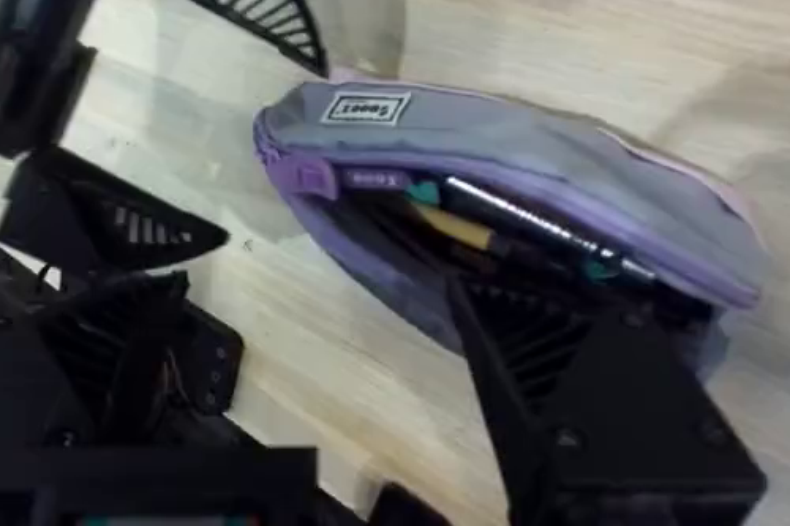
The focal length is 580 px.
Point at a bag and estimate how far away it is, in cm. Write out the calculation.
Pixel: (395, 149)
Opposite edges: (267, 172), (759, 295)
Size in pixels = sqrt((759 - 267)^2 + (295 - 172)^2) = 507 px
True size: about 17.6 cm
Distance = focal length * true size / size in pixels = 580 * 17.6 / 507 = 20.1 cm
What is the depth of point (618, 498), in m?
0.100
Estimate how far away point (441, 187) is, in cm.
25.8
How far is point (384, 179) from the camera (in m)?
0.228
